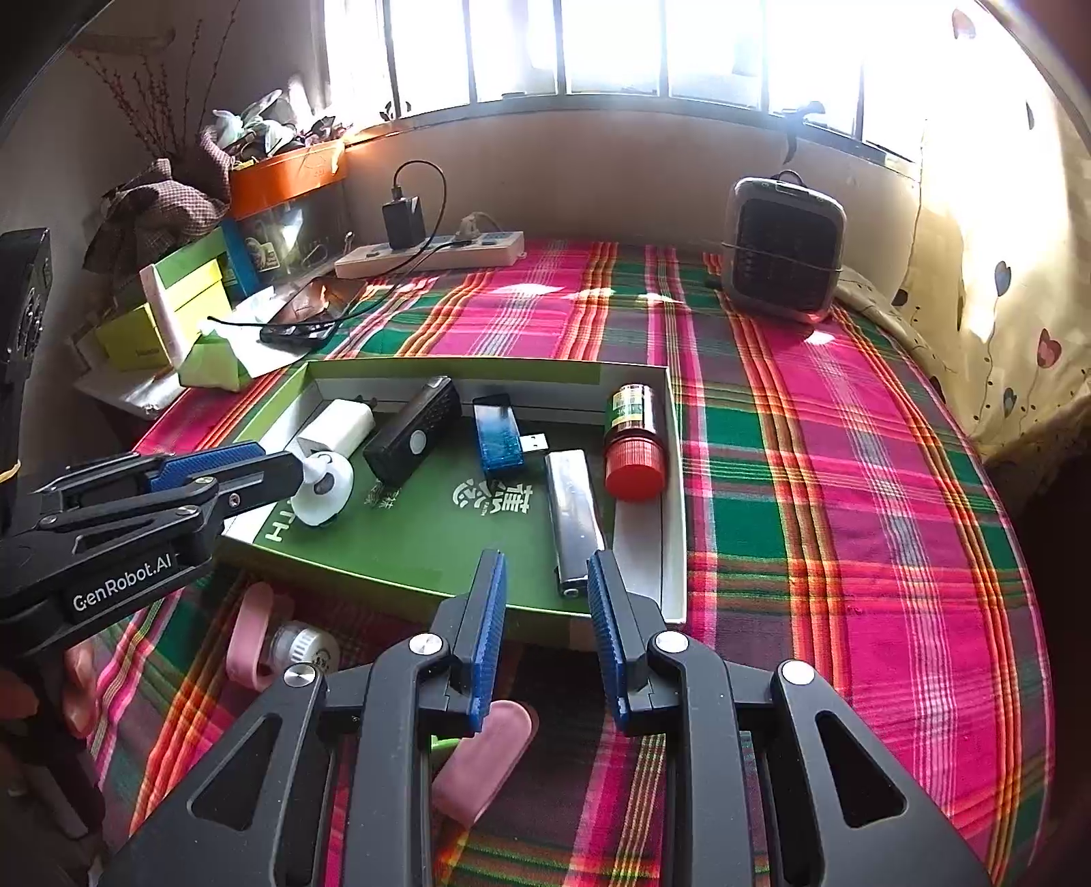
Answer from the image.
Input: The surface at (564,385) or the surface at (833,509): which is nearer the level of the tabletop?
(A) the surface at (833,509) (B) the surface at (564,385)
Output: A
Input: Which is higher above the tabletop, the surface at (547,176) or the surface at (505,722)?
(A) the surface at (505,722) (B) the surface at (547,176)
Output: B
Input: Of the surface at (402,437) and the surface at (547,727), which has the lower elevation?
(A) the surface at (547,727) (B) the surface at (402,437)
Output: A
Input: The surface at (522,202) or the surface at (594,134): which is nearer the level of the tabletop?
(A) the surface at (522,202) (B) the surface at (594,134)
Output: A
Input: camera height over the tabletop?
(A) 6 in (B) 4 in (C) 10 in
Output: A
